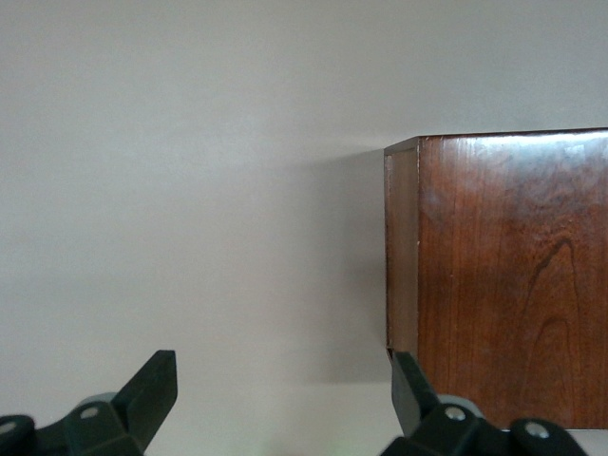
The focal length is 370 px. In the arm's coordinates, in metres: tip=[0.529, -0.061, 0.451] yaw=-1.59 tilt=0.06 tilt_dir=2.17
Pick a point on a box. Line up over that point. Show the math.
Box: at (512, 275)
Going straight down, the gripper lands at: (313, 236)
Gap right in the image ≈ 0.223 m
Gap up in the image ≈ -0.020 m
Image right, in the arm's axes = (cos(yaw), sin(yaw)) = (cos(-1.59), sin(-1.59)) = (-0.019, -1.000)
Image up, in the arm's axes = (-sin(yaw), cos(yaw)) = (1.000, -0.019)
Move = gap right · image right + gap up · image up = 0.223 · (-0.019, -1.000) + (-0.020) · (1.000, -0.019) = (-0.024, -0.223) m
Goal = tip + move = (0.529, -0.061) + (-0.024, -0.223) = (0.505, -0.284) m
Distance to move = √((-0.024)² + (-0.223)²) = 0.224 m
Lined up to begin with (within 0.02 m)? 0.224 ≥ 0.02, so no
